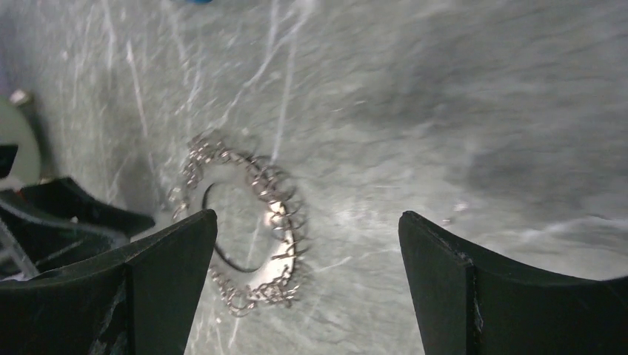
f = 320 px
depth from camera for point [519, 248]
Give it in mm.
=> Approximately 156 mm.
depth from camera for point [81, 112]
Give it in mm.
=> Approximately 437 mm.
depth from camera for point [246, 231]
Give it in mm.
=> Approximately 283 mm.
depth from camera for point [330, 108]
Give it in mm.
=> Approximately 200 mm.
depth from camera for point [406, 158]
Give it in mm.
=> Approximately 179 mm.
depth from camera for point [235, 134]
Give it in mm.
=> Approximately 259 mm.
